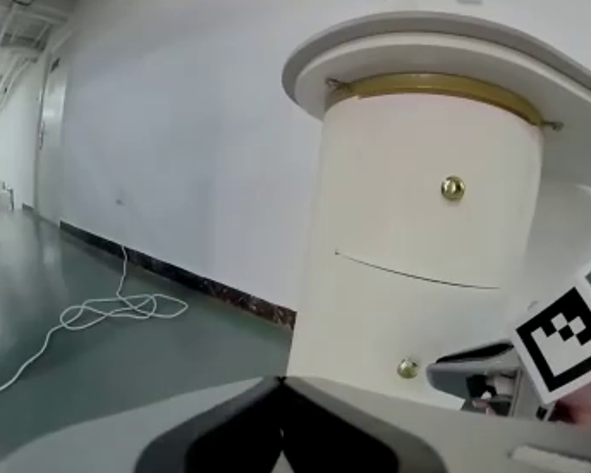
Query: Estimate the true distance between the drawer seen at (x=383, y=324) and pixel (x=449, y=69).
Result: 32.0 cm
Query: Measure how far the brass-gold knob seen at (x=409, y=368) and pixel (x=119, y=195) are from each other.
Result: 177.7 cm
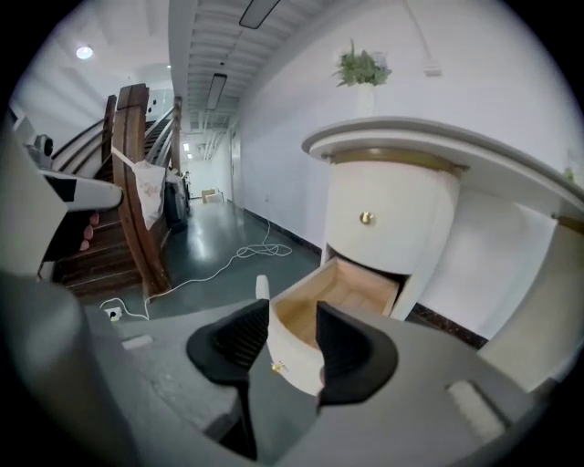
Query: Estimate the true distance between pixel (x=399, y=230) and the pulled-out drawer seen at (x=339, y=290).
Result: 28.4 cm
Query: Measure how far pixel (x=258, y=211) and pixel (x=313, y=229) are from each other.
Result: 128.7 cm
